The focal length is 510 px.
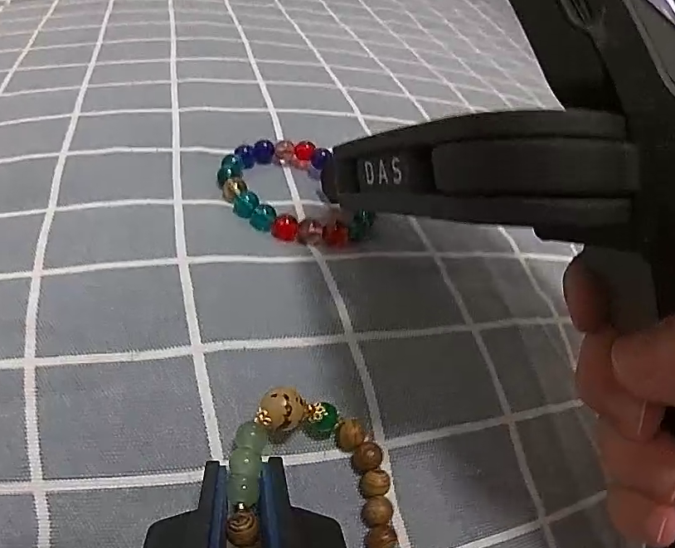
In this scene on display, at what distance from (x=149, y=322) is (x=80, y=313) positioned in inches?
0.88

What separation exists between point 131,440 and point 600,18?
0.144m

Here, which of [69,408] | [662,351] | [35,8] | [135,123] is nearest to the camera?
[662,351]

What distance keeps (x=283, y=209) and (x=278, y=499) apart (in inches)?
5.04

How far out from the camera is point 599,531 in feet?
0.475

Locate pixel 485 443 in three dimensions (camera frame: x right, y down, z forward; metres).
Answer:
(0.049, 0.052, 0.154)

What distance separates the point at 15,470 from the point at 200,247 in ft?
0.321

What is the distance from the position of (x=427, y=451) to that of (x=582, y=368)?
54 millimetres

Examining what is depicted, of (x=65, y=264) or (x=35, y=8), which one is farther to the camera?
(x=35, y=8)

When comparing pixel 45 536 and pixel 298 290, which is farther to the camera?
pixel 298 290

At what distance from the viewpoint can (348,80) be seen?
1.042 ft

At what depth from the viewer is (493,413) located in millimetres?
163

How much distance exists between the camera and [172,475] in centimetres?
11.8

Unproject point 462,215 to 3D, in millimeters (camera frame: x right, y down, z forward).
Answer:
(25, -12, 99)

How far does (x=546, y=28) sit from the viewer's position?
0.089 m

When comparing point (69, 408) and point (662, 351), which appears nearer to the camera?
point (662, 351)

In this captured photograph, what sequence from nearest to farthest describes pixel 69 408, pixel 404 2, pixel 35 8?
pixel 69 408 < pixel 35 8 < pixel 404 2

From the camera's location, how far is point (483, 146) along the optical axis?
0.287ft

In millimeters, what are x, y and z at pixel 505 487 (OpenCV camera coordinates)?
(56, 64, 146)

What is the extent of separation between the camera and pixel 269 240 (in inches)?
7.34

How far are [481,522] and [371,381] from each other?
0.056 meters

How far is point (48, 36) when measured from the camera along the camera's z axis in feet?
0.956

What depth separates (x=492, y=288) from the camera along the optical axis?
0.673ft
